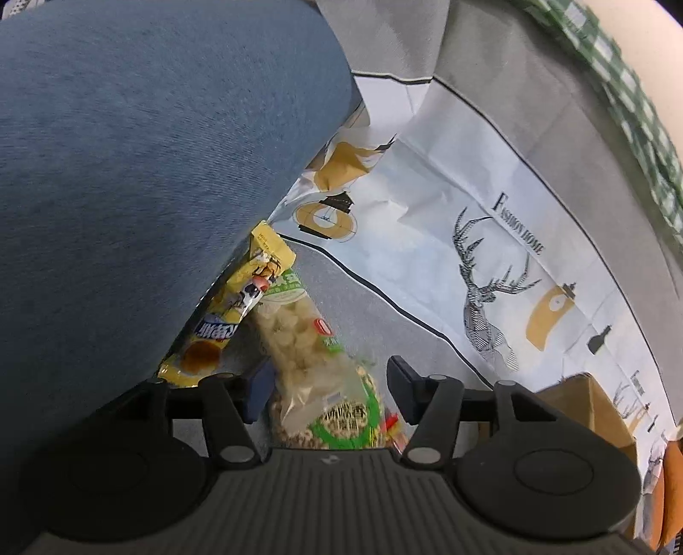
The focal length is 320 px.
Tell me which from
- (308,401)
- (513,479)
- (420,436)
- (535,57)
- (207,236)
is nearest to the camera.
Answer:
(513,479)

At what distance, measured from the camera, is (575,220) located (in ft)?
1.189

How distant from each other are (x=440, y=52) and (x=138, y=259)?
0.367 m

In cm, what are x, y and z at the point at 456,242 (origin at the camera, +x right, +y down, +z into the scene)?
(16.8, -6.0, 40.7)

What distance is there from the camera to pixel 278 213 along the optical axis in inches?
12.18

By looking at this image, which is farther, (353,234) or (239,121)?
(353,234)

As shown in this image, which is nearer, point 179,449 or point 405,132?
point 179,449

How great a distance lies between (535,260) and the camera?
411mm

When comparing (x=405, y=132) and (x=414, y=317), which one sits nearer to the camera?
(x=414, y=317)

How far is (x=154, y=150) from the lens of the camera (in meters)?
0.078

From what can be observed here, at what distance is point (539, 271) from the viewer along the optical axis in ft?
1.370

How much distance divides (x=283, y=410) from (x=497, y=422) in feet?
0.459

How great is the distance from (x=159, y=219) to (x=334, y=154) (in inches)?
10.58

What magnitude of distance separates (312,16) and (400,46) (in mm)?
94

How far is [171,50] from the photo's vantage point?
0.083 m

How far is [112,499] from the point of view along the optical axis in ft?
0.125

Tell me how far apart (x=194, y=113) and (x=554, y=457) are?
144 millimetres

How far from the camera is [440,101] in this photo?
30.3 cm

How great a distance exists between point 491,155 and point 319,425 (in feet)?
1.159

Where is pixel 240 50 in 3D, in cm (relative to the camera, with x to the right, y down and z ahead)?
(-4.4, -11.1, 11.5)

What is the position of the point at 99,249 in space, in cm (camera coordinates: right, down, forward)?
(-6.0, -0.9, 6.5)

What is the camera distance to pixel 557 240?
0.386m

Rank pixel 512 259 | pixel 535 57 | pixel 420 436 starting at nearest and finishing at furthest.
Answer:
pixel 420 436 → pixel 535 57 → pixel 512 259
